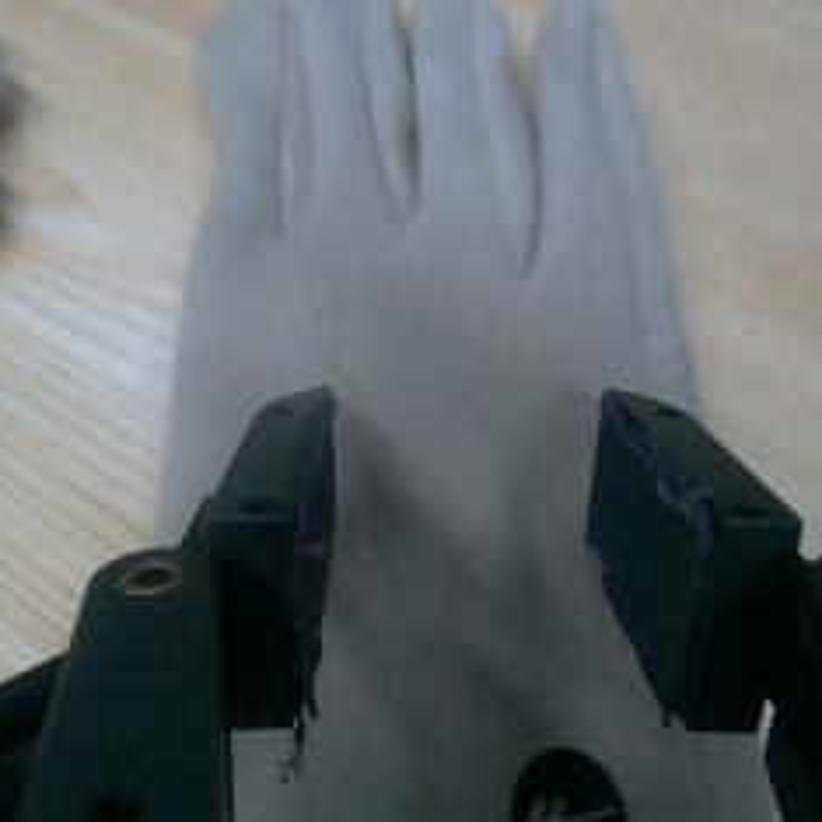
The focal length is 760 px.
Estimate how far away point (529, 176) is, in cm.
15.0
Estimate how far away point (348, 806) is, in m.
0.088
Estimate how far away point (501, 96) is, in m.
0.163
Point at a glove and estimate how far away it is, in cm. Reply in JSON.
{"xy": [435, 274], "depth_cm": 13.2}
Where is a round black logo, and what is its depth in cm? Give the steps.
Position in the image: (564, 806)
Opposite edges: (515, 794), (617, 794)
Span in pixels = 617 - 515 = 102 px
Physical span ~ 1.2 cm
Distance = focal length * physical span / span in pixels = 760 * 1.2 / 102 = 8.9 cm
